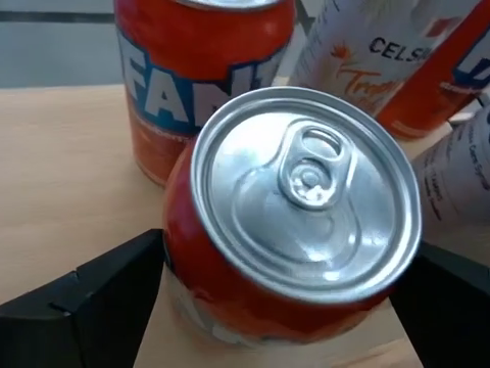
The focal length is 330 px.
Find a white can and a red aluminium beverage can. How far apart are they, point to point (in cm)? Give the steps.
White can: pixel (376, 37), depth ≈ 13.8 cm
Red aluminium beverage can: pixel (292, 210), depth ≈ 6.9 cm
Difference across the image ≈ 8.1 cm
Depth difference = 13.8 - 6.9 = 6.9 cm
Straight-line distance = √(difference across the image² + depth difference²) = √(8.1² + 6.9²) = 10.6 cm
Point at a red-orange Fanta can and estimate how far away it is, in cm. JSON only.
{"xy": [203, 46], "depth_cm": 10.3}
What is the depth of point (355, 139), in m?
0.084
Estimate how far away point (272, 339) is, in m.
0.074
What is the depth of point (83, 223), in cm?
17.9
